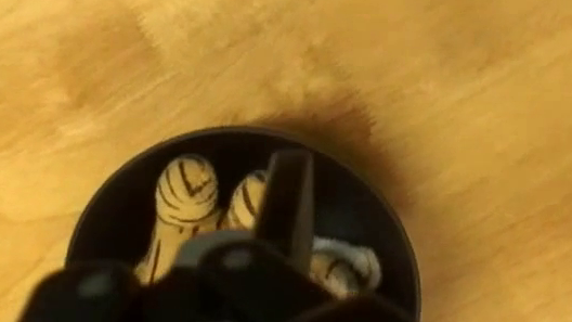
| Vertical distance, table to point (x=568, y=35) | 0.0 cm. |
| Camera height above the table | 42.5 cm. |
